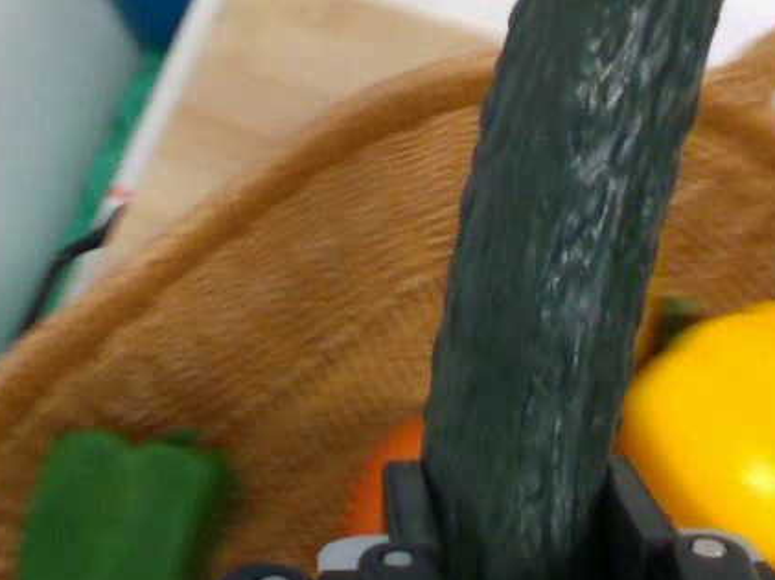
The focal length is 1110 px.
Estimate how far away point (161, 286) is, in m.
0.382
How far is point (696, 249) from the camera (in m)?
0.403
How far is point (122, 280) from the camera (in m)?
0.370
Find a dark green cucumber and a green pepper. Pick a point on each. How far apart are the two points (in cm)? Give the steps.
Dark green cucumber: at (589, 111), depth ≈ 16.3 cm
Green pepper: at (122, 523), depth ≈ 36.0 cm
Gap across the image ≈ 13.4 cm
Depth gap = 36.0 - 16.3 = 19.7 cm
Distance = sqrt(gap across the image^2 + depth gap^2) = sqrt(13.4^2 + 19.7^2) = 23.8 cm
